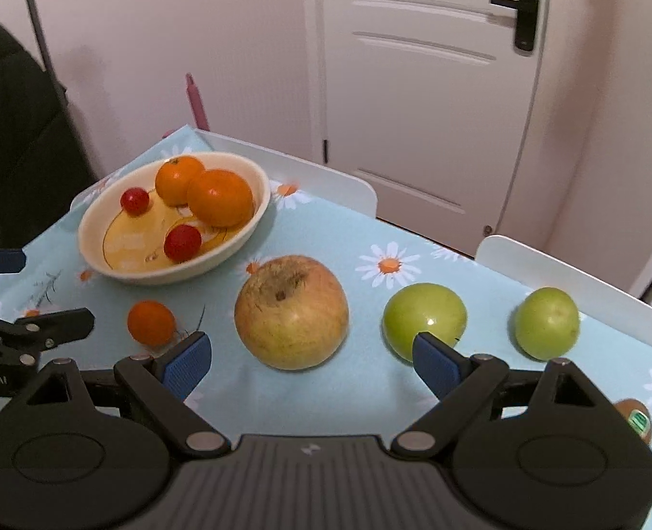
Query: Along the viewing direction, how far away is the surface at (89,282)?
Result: The surface at (89,282) lies at roughly 29 centimeters from the camera.
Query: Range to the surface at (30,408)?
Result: Judging by eye, the surface at (30,408) is 5 centimeters from the camera.
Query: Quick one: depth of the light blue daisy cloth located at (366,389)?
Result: Looking through the camera, the light blue daisy cloth located at (366,389) is about 23 centimeters away.
